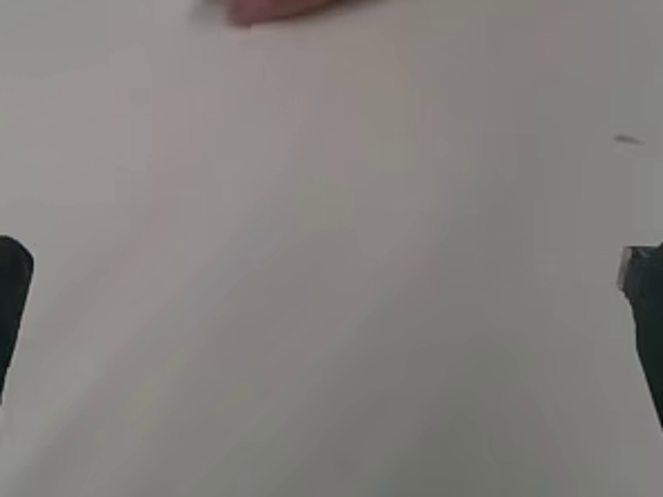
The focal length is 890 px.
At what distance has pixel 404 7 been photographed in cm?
27.6

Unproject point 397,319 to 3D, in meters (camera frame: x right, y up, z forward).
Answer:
(0.016, -0.017, 0.219)

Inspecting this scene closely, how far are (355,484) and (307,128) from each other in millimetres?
103

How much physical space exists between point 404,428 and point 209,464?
0.146ft

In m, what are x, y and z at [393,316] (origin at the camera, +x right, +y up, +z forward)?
(0.015, -0.016, 0.219)

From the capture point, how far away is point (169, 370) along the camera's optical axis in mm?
212

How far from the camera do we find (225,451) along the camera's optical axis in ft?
0.661

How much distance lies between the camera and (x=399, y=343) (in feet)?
0.705

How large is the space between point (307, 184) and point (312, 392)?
0.061m

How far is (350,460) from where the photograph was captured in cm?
20.0

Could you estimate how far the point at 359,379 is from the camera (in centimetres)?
21.1

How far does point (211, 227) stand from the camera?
23.5 centimetres

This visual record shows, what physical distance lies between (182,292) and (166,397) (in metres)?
0.028

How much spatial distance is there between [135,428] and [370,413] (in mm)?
54

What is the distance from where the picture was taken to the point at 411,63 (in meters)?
0.264

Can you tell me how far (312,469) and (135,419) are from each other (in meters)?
0.043

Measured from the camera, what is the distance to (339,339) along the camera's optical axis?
0.710 ft

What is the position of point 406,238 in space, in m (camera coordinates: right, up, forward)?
(0.019, 0.003, 0.232)
